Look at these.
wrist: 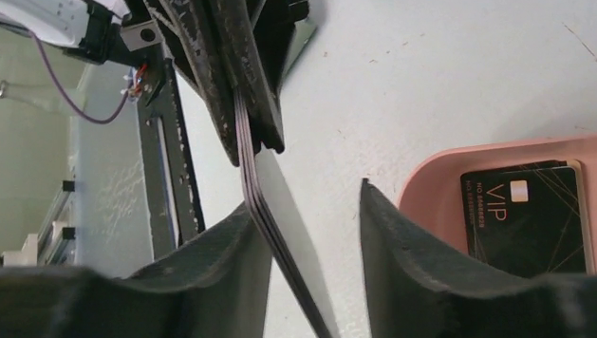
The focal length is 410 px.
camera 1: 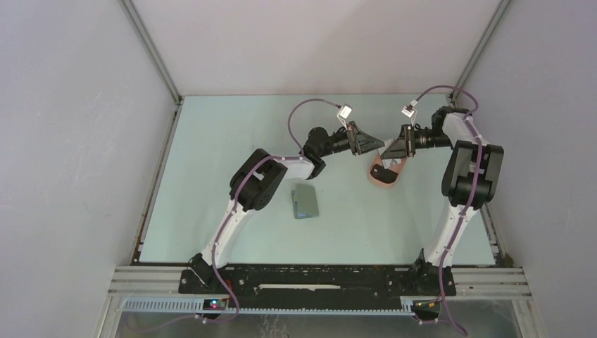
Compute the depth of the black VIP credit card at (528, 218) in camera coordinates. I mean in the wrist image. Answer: 20.5cm
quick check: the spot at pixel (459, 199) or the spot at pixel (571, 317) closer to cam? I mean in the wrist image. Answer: the spot at pixel (571, 317)
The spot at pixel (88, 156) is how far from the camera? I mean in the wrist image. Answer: 92.2cm
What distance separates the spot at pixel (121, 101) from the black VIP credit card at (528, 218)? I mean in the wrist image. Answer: 71.3cm
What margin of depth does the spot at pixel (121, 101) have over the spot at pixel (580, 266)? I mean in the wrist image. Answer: 56.4cm
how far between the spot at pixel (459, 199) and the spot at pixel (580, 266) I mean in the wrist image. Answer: 7.0cm
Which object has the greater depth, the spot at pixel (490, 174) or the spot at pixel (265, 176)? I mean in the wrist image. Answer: the spot at pixel (265, 176)
